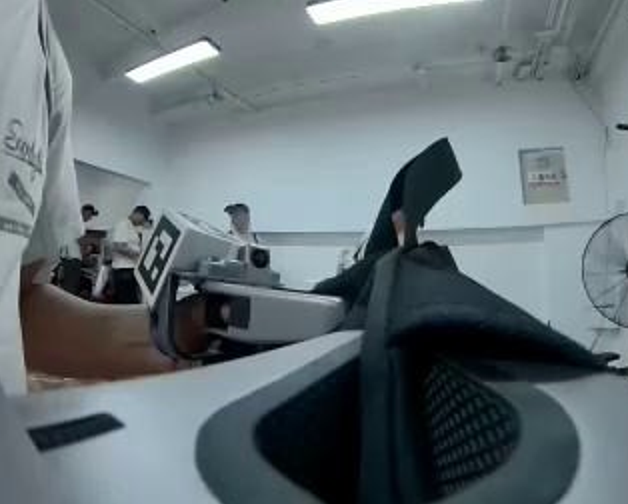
point (131, 185) depth value: 12.8 feet
dist point (483, 245) to point (555, 159): 3.5 feet
farther object (point (599, 281) | point (407, 51)): point (407, 51)
line length point (171, 291) to point (407, 51): 9.7 feet
camera depth of point (145, 25): 8.2 feet
farther from camera (point (171, 291) vs point (483, 245)): point (483, 245)
